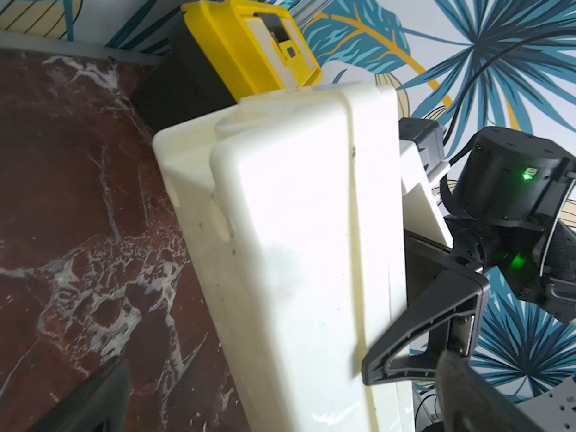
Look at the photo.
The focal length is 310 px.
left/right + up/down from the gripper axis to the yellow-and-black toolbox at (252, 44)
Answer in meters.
Move the gripper 0.031 m to the left and 0.068 m up.
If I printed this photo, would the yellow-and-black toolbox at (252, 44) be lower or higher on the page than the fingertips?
In the photo, the yellow-and-black toolbox at (252, 44) appears higher than the fingertips.
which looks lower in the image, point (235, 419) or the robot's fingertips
Point (235, 419) is lower in the image.
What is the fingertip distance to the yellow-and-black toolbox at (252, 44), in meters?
I'd put it at 0.320 m.
